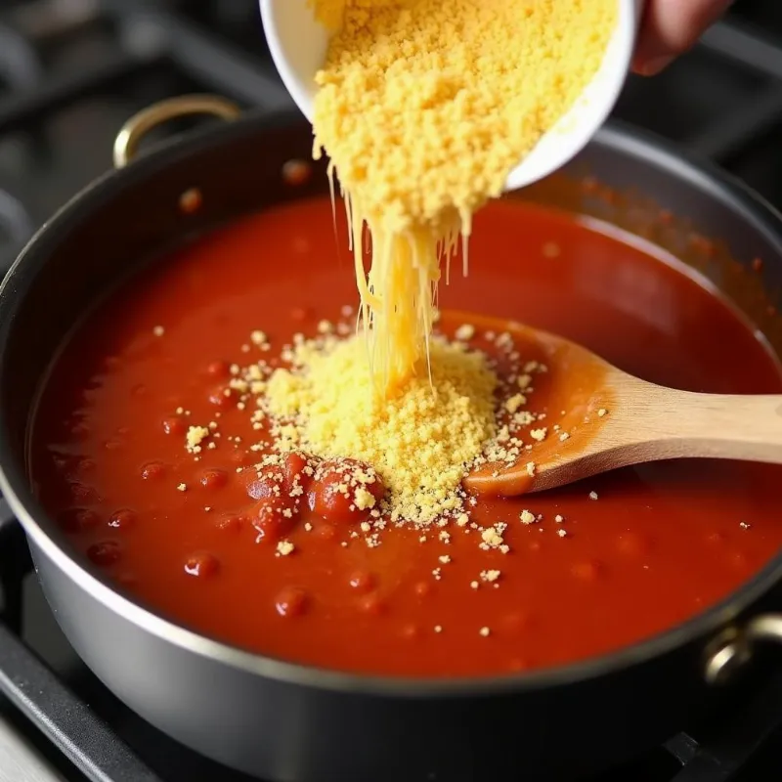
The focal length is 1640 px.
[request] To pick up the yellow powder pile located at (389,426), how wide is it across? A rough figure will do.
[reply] Probably around 80 millimeters.
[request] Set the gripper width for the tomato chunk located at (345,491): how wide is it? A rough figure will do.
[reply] That'd be about 25 millimeters.
